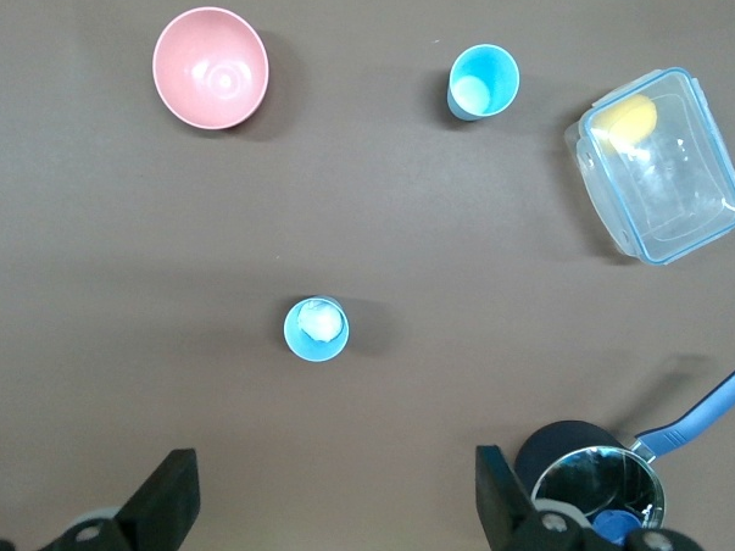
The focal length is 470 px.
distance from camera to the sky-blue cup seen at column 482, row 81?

59.1 cm

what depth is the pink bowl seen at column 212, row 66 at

58.9 cm

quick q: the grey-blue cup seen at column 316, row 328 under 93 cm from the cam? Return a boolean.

true

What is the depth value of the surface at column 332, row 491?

67.7 cm

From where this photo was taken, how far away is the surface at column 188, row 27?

56.1 cm

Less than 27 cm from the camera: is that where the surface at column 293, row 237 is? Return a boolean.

false

